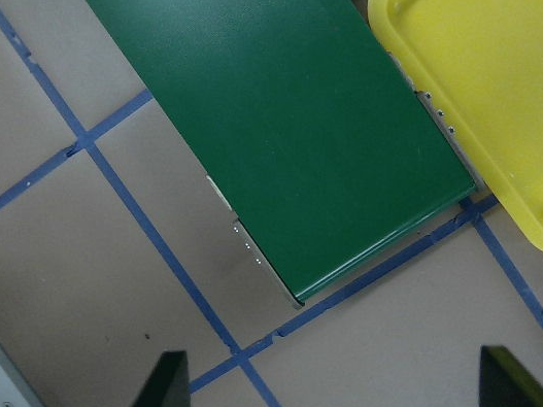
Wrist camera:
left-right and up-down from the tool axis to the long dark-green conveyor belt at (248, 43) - left: 4.5 centimetres, then up: 13.7 centimetres
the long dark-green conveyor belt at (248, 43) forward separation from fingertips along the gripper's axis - 18.5 centimetres
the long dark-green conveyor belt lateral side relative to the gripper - left
